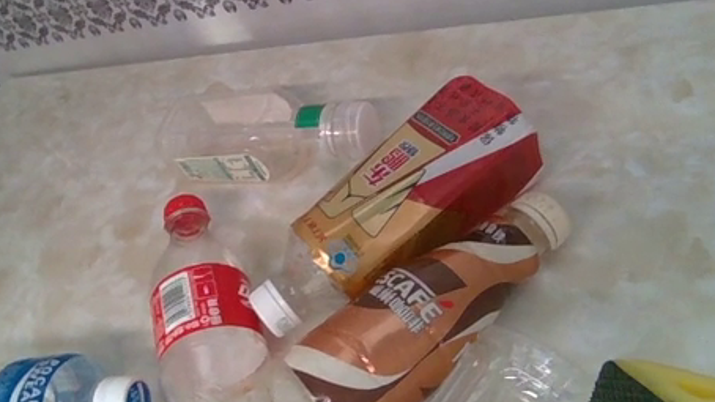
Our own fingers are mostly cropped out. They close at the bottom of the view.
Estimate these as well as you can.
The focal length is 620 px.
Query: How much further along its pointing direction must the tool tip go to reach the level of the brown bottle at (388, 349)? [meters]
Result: Estimated 0.148 m.
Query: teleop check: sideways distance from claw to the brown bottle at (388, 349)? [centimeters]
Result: Maybe 4.6 cm to the right.
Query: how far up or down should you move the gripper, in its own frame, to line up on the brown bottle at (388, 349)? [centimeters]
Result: It's 12.9 cm down.
